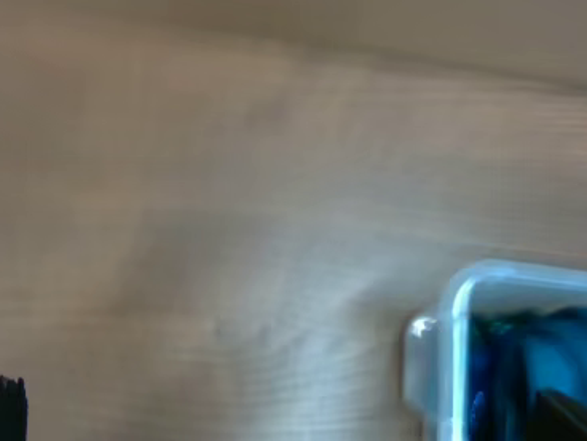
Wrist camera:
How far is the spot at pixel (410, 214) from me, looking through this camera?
About 44.2 centimeters
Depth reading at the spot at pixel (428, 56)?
About 47.4 centimeters
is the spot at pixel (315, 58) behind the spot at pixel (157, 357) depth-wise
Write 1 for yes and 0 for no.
1
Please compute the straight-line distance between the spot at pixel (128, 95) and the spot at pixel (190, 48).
About 7.0 centimeters
